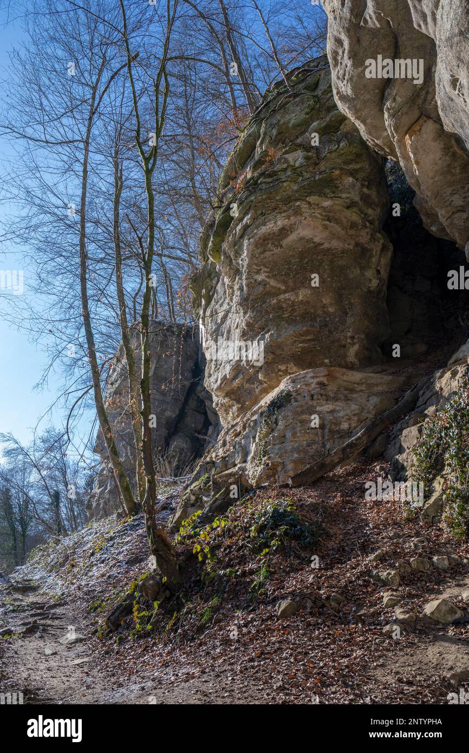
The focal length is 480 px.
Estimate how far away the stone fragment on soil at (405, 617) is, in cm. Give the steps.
Edge pixels: (394, 617), (416, 617)
Actual span ≈ 19.5 cm
Apparent span = 416 - 394 = 22 px
Distance from the camera = focal length × actual span / apparent span = 480 × 19.5 / 22 = 425.5 cm
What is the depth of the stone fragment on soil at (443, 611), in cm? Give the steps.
Edge pixels: (423, 612), (462, 612)
Actual span ≈ 34.1 cm
Apparent span = 462 - 423 = 39 px
Distance from the camera = focal length × actual span / apparent span = 480 × 34.1 / 39 = 419.7 cm
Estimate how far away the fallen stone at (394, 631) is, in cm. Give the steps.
Edge pixels: (384, 626), (402, 636)
Actual span ≈ 17.3 cm
Apparent span = √((402 - 384)² + (636 - 626)²) = 21 px
Distance from the camera = focal length × actual span / apparent span = 480 × 17.3 / 21 = 395.4 cm
